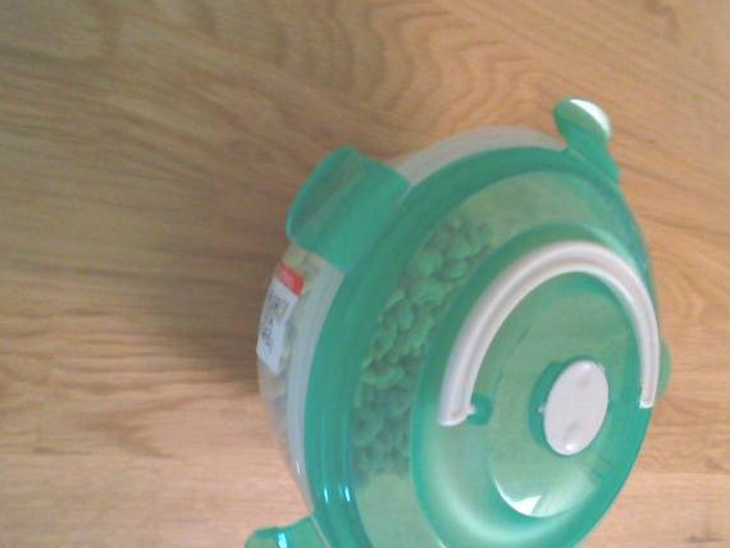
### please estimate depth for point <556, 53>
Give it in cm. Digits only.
37.1

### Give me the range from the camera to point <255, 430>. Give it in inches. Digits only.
12.2

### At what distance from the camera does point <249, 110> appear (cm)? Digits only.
28.5

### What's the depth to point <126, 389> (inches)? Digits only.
11.0

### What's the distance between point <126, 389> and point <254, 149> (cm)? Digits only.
9.8

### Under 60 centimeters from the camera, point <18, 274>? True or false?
True

